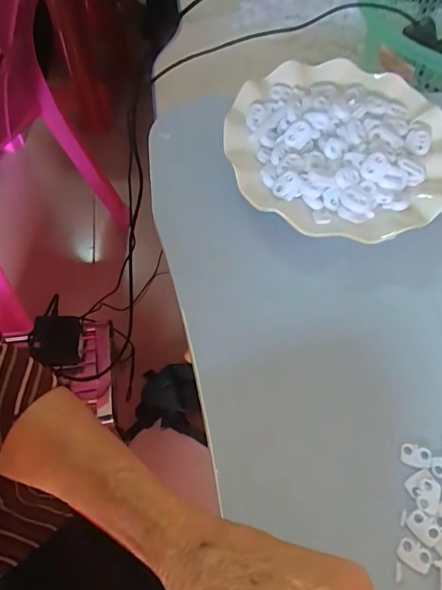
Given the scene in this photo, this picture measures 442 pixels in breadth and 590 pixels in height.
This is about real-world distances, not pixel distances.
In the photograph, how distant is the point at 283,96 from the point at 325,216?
12.2 centimetres

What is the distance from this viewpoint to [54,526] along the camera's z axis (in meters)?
0.395

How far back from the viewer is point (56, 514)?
404 mm

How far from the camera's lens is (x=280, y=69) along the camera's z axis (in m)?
0.381

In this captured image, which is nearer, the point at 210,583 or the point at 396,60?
the point at 210,583

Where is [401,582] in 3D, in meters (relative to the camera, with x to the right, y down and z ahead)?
(0.095, 0.152, 0.242)

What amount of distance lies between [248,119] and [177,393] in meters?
0.699

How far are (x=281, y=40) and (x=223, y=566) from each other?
21.26 inches

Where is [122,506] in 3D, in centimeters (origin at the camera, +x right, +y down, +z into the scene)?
(-5.0, 10.7, 23.4)

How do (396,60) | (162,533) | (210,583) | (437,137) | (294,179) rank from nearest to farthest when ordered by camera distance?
1. (210,583)
2. (162,533)
3. (294,179)
4. (437,137)
5. (396,60)

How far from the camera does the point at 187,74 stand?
51.2cm

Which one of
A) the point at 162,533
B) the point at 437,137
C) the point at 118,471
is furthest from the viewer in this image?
the point at 437,137

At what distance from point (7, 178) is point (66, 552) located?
120.6cm

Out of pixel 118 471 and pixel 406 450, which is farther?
pixel 406 450

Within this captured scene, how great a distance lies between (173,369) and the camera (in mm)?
950

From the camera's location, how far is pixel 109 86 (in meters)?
1.182

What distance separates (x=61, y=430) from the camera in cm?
26.9

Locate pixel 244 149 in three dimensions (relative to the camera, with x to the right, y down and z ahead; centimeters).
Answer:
(1.8, -11.2, 35.2)

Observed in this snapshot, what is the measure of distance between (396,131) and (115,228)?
1062 millimetres

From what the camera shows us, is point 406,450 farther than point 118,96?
No

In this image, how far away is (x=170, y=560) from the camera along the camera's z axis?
207 mm

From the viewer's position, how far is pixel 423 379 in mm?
305

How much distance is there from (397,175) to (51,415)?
0.291 m
